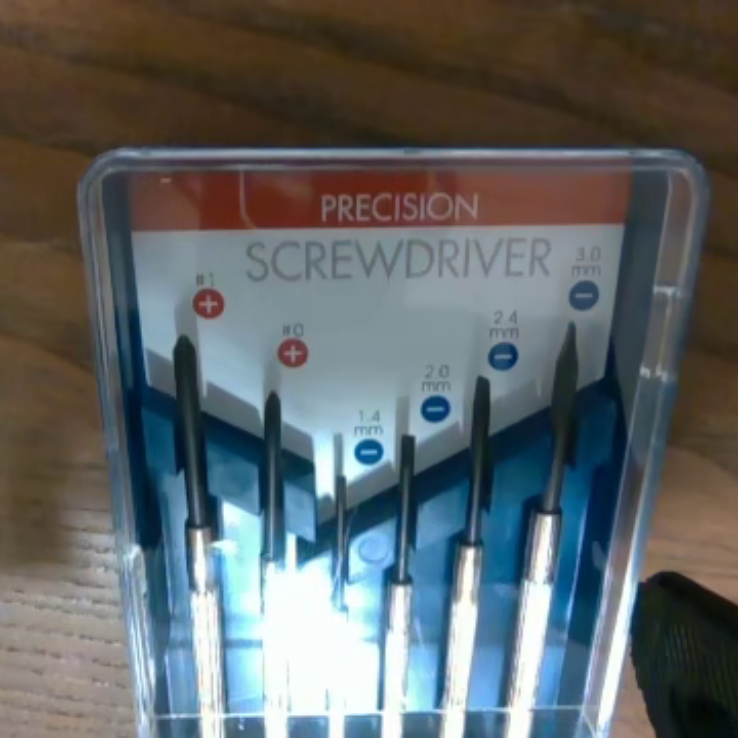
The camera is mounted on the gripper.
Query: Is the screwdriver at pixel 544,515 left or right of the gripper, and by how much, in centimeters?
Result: 3.5 cm right.
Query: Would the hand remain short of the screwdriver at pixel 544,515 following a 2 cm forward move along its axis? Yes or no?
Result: No.
